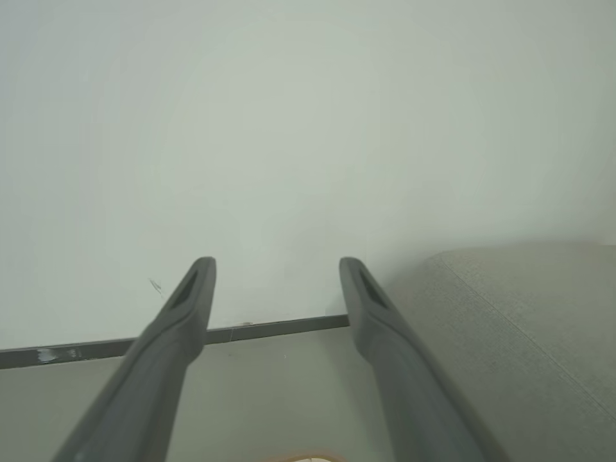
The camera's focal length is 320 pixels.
(1) Now determine: the spot at pixel (x=587, y=49) or the spot at pixel (x=409, y=61), which is farther from the camera?
Solution: The spot at pixel (x=587, y=49)
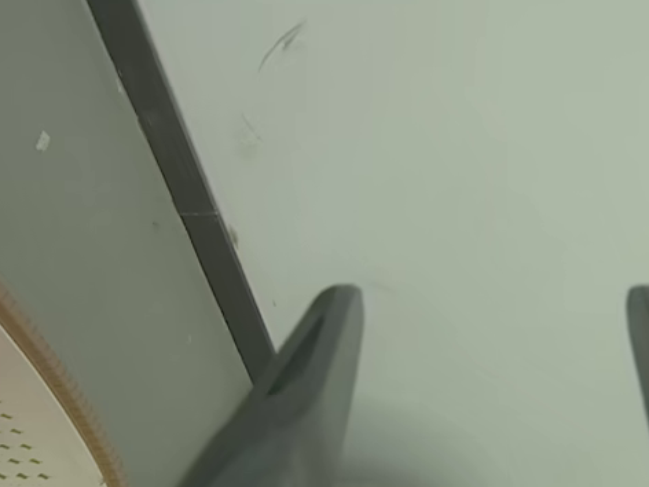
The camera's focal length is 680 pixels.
(2) Now determine: the spot at pixel (x=107, y=337) or the spot at pixel (x=52, y=425), which is farther from the camera?
Solution: The spot at pixel (x=107, y=337)
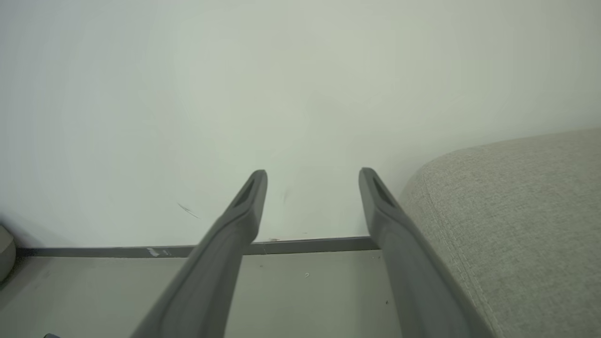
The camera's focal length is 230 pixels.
(3) Now determine: the spot at pixel (x=515, y=304) or the spot at pixel (x=397, y=178), which is farther from the camera?
Solution: The spot at pixel (x=397, y=178)
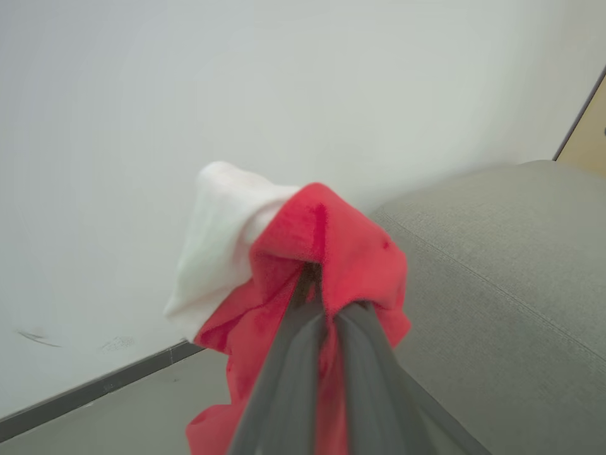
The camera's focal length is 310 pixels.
(4) Now determine: the spot at pixel (x=459, y=308) or the spot at pixel (x=567, y=72), which is farther from the camera?
Solution: The spot at pixel (x=567, y=72)
